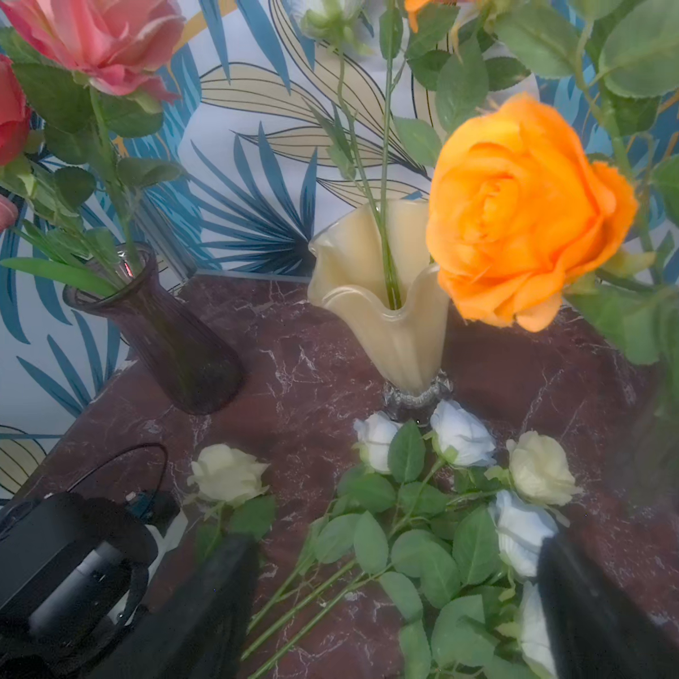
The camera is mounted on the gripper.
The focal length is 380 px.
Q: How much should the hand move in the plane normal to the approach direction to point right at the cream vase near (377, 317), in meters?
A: Left: 0.016 meters, down: 0.040 meters.
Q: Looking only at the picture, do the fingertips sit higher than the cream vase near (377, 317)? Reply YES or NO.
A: NO.
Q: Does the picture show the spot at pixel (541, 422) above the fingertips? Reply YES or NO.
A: YES.
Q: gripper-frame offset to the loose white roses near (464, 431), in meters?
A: Right: 0.069 meters, down: 0.169 meters, forward: 0.246 meters.
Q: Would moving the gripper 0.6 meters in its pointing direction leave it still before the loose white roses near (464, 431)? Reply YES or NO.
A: NO.
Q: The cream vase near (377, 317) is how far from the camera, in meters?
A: Roughly 0.312 meters.
